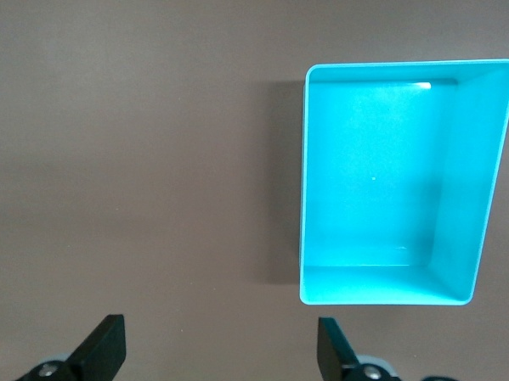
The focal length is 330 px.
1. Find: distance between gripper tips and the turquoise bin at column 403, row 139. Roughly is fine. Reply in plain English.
Distance from the fingertips to the turquoise bin at column 403, row 139: 44 centimeters.
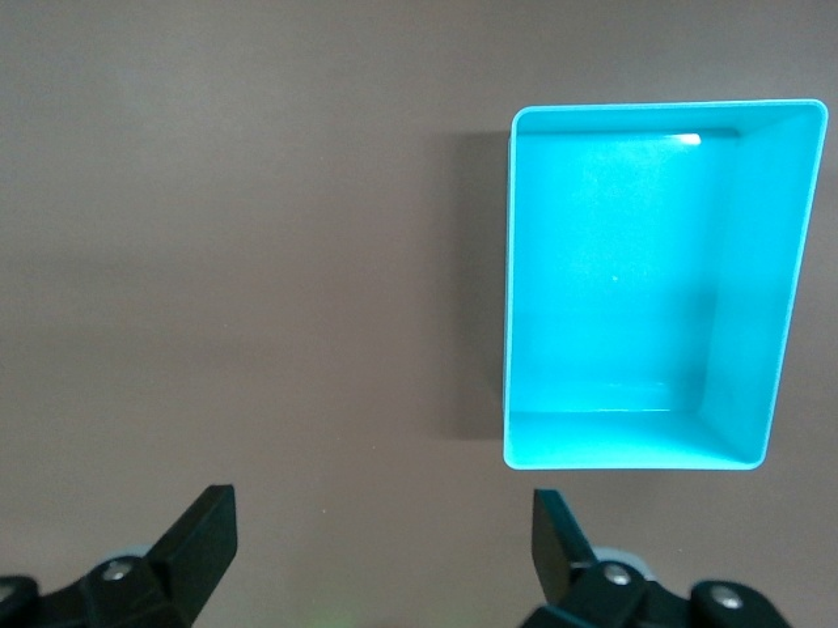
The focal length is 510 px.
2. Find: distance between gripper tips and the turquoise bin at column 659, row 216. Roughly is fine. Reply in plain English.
Distance from the fingertips to the turquoise bin at column 659, row 216: 45 centimeters.
